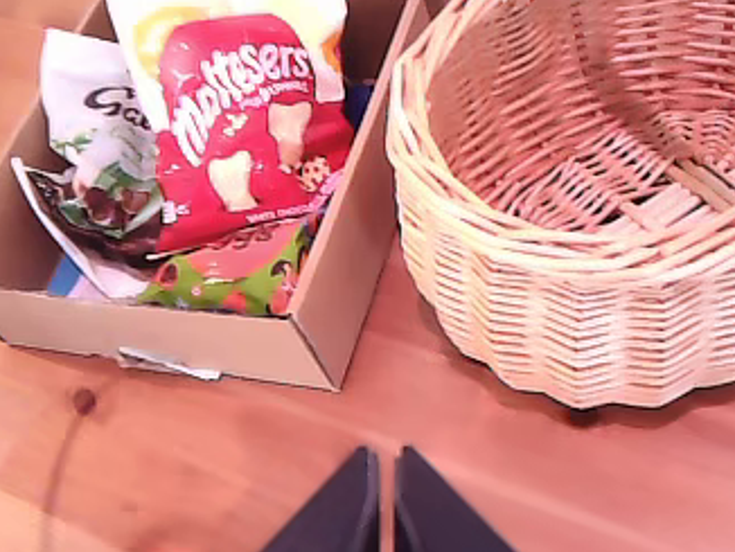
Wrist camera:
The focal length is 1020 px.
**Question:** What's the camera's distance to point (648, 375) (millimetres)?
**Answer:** It's roughly 382 mm from the lens.

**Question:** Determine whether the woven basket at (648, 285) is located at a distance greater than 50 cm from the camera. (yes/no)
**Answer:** no

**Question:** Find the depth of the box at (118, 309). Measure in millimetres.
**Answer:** I'd say 467 mm.

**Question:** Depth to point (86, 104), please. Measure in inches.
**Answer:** 22 in, roughly.

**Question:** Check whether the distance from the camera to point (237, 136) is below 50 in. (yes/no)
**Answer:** yes

